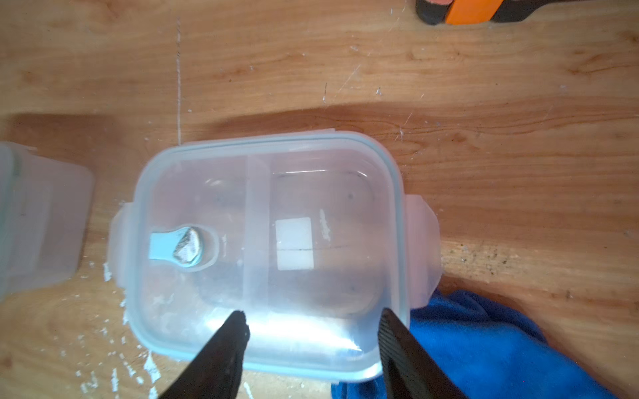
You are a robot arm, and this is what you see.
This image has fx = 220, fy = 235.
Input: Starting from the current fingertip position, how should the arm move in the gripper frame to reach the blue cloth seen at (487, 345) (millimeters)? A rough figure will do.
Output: right by 114 millimeters, down by 61 millimeters and forward by 29 millimeters
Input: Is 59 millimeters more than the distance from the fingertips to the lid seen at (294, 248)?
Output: nope
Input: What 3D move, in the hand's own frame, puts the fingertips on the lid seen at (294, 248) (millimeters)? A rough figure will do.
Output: left by 19 millimeters, down by 49 millimeters and forward by 106 millimeters
